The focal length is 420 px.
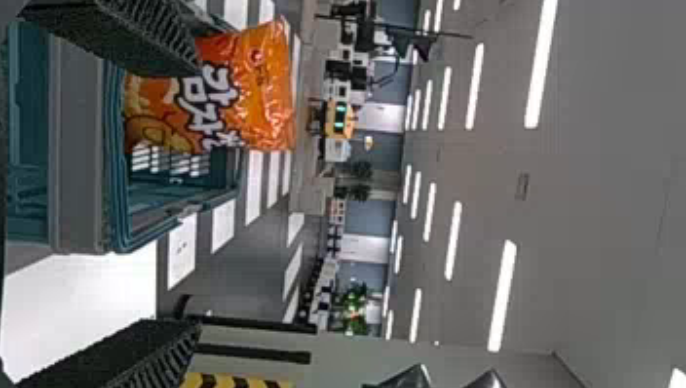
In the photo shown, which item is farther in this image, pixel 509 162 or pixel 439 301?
pixel 439 301

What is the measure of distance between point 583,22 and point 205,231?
10.921 feet

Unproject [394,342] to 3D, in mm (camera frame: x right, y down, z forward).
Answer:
(398, 1133, 3197)

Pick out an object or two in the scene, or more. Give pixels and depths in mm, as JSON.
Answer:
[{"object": "orange bag", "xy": [238, 88], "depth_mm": 454}]

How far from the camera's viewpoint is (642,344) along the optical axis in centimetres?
222.8

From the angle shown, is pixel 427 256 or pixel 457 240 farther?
pixel 427 256

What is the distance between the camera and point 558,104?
11.601 ft

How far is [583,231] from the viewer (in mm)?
2931

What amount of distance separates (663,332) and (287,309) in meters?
6.104

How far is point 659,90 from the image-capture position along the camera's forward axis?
91.45 inches

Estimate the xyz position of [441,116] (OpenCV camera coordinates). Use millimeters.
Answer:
(1959, -1544, 8329)

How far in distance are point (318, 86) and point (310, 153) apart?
124.3 cm

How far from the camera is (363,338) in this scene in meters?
3.180

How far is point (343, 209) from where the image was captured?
478.02 inches

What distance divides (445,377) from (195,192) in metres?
2.694

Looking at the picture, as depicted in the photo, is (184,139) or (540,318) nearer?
(184,139)

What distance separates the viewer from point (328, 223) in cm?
1247.7

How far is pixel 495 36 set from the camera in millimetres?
5548
